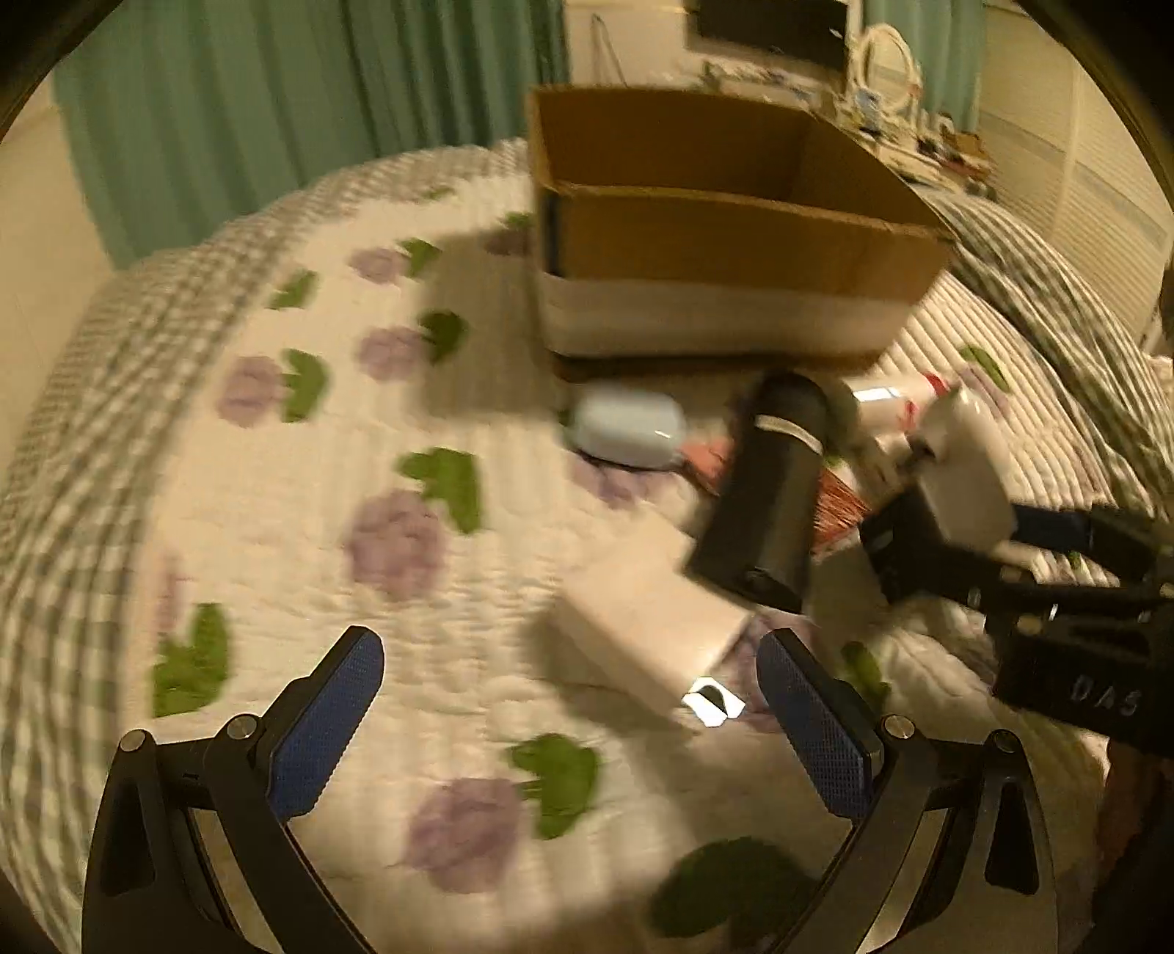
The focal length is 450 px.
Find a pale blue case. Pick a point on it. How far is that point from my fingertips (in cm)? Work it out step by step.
Where the fingertips would meet: pixel (569, 619), depth: about 13.1 cm
Pale blue case: pixel (630, 430), depth: about 19.1 cm
Forward = object depth - fingertip depth = 19.1 - 13.1 = 6.0 cm
Right of the fingertips: about 2.6 cm
Down from the fingertips: about -6.5 cm
Straight-line distance = sqrt(forward^2 + right^2 + down^2) = sqrt(6.0^2 + 2.6^2 + (-6.5)^2) = 9.2 cm
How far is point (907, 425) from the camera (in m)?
0.19
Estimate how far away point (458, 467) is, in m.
0.18
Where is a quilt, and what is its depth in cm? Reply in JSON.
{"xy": [330, 514], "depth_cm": 16.3}
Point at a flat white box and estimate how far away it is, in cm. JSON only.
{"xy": [652, 630], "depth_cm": 12.8}
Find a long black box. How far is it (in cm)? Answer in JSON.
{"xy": [771, 492], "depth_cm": 15.3}
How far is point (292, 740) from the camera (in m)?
0.06
